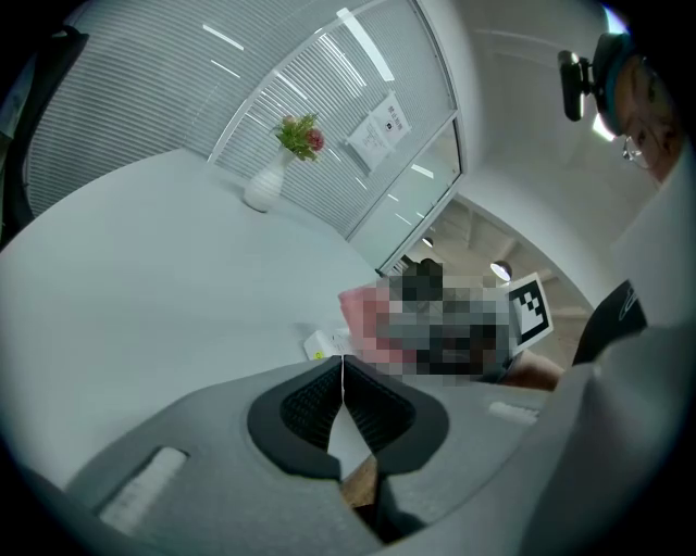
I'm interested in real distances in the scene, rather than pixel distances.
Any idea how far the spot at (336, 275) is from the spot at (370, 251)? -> 58.2 inches
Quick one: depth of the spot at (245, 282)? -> 8.0 inches
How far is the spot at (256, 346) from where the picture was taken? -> 5.7 inches
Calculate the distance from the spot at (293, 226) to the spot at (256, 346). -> 19.4 inches
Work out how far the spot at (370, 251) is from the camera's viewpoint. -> 74.1 inches
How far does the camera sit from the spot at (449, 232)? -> 177.2 inches
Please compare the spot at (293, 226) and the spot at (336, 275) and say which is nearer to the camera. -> the spot at (336, 275)
